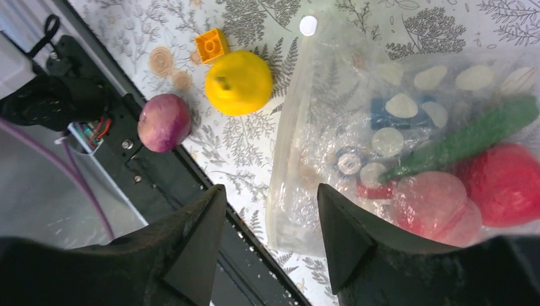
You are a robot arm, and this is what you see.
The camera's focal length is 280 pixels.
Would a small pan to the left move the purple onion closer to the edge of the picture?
No.
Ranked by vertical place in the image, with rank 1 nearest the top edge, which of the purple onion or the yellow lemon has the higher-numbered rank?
The purple onion.
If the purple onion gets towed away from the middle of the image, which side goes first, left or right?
Left.
